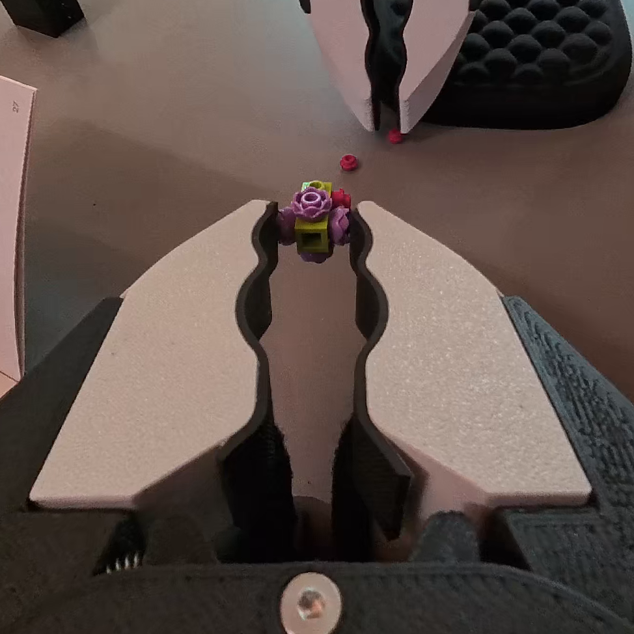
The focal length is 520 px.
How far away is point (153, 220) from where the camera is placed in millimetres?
219

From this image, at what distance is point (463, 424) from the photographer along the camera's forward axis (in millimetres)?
74

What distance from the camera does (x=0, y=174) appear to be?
152 mm

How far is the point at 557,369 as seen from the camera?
0.081 metres

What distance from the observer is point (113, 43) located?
278 mm

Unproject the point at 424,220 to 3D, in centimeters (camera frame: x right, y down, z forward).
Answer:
(4.3, -4.1, 21.0)

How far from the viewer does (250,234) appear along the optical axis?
0.109 metres

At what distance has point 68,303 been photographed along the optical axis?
0.667ft

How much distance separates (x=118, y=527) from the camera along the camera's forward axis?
64mm

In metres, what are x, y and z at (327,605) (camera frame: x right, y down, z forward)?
(0.001, 0.027, 0.055)

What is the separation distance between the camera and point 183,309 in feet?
0.302

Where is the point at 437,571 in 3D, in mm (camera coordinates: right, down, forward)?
(12, 24, 56)
